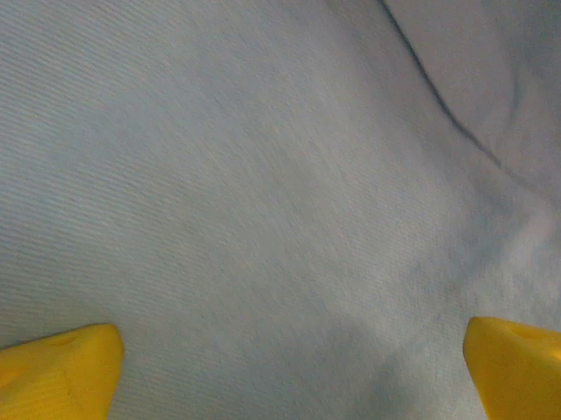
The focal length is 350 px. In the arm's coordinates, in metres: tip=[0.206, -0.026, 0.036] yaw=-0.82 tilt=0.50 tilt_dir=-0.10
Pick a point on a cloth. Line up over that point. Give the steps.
Cloth: at (242, 183)
Going straight down, the gripper lands at: (262, 307)
Error right in the picture ≈ -0.006 m
Error up in the picture ≈ 0.042 m
Picture right, in the arm's axes = (cos(yaw), sin(yaw)) = (cos(-0.82), sin(-0.82)) = (0.682, -0.731)
Picture up, in the arm's axes = (-sin(yaw), cos(yaw)) = (0.731, 0.682)
Move = error right × picture right + error up × picture up = -0.006 × (0.682, -0.731) + 0.042 × (0.731, 0.682) = (0.027, 0.033) m
Target = tip + move = (0.206, -0.026) + (0.027, 0.033) = (0.233, 0.007) m
Distance to move = √(0.027² + 0.033²) = 0.043 m
Already lined up (within 0.02 m)? 0.043 ≥ 0.02, so no
